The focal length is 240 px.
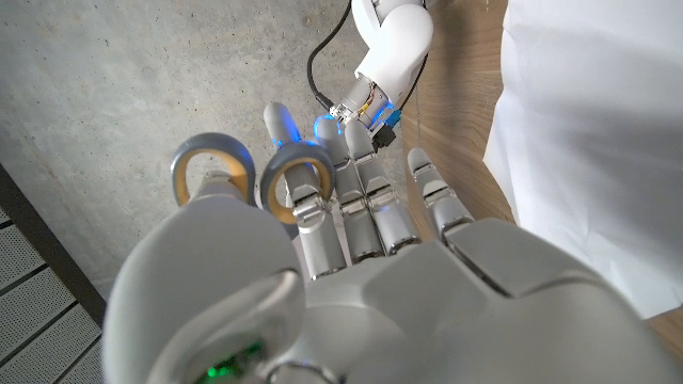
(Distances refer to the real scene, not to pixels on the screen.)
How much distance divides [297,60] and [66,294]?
137.3 centimetres

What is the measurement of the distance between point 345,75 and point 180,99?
581mm

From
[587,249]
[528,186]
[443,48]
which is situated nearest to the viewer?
[587,249]

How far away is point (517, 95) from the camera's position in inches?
9.80

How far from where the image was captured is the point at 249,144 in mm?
888

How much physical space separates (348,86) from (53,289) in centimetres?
146.0

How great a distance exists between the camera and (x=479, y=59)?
31.2 cm

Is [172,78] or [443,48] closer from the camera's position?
[443,48]

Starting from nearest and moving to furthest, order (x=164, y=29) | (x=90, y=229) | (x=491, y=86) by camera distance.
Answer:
(x=491, y=86), (x=164, y=29), (x=90, y=229)

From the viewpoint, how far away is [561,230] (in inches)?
8.71

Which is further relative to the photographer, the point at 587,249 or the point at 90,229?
the point at 90,229

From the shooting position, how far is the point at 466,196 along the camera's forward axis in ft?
1.364

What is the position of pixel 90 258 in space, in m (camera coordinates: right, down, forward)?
(-1.138, 0.260, 1.098)

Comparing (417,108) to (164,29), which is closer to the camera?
(417,108)

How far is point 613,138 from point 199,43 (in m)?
0.975

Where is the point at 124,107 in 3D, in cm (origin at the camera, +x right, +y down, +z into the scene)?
(-75.7, -29.6, 84.9)

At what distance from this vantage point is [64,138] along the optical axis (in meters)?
0.894

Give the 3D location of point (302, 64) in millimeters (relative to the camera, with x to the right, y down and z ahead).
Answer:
(-112, -404, 786)

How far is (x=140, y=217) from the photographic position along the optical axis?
1.017m

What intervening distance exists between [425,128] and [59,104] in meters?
1.246

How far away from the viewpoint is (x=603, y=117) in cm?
16.7

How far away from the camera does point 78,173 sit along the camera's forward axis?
3.101 feet

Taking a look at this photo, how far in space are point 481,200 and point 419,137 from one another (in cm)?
31.2
